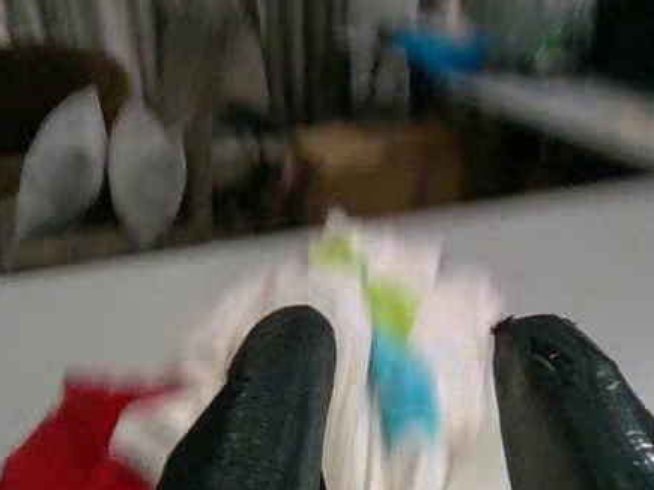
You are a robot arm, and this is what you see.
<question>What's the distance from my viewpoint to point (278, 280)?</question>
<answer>39.9 cm.</answer>
